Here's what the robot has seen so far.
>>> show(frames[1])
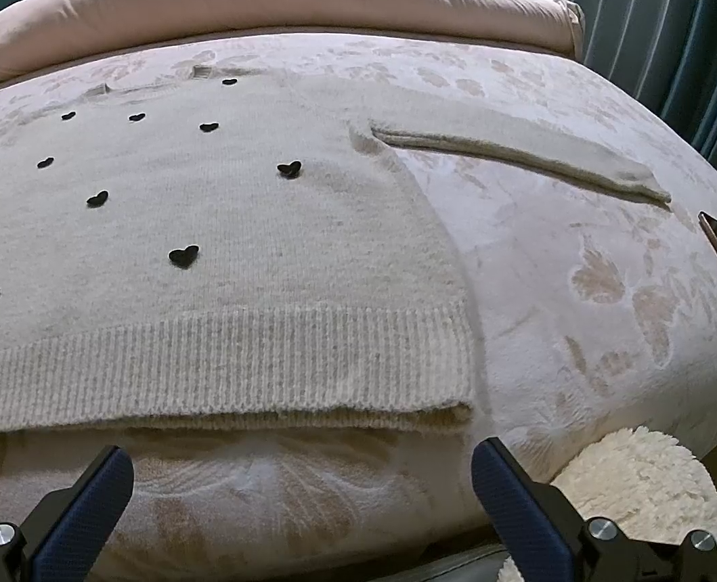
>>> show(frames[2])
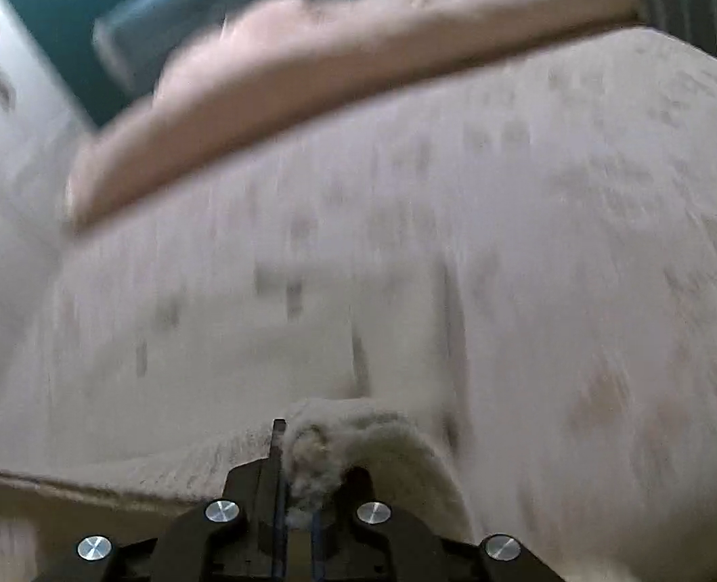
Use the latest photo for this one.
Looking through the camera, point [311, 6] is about 109.1 centimetres away.
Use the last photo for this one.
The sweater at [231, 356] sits 43.2 centimetres from the camera.
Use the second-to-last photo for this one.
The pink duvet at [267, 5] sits 72.0 centimetres from the camera.
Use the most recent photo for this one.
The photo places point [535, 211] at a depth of 43.3 centimetres.
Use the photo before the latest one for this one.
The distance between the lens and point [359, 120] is 41.2 centimetres.
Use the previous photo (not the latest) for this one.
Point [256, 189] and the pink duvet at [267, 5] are 68.4 centimetres apart.
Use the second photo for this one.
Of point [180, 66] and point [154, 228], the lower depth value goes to point [154, 228].
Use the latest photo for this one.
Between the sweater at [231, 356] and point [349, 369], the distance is 14.3 centimetres.
